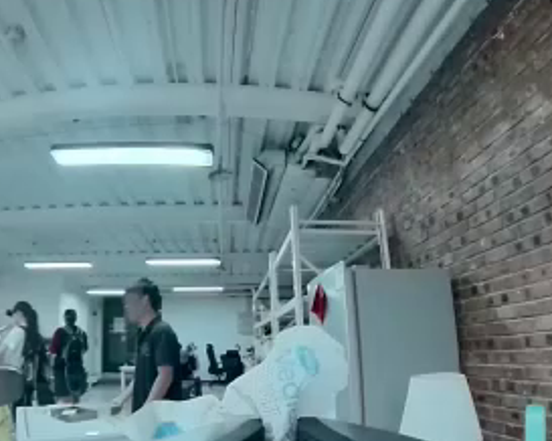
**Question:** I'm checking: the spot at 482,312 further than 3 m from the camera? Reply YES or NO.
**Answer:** NO

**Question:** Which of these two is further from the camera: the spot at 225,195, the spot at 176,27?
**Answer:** the spot at 225,195

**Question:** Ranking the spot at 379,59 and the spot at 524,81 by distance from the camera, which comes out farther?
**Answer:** the spot at 379,59

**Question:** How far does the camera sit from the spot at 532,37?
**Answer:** 0.895 m

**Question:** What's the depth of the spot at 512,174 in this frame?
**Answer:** 1.028 m

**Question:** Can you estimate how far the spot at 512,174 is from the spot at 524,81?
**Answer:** 0.372 m

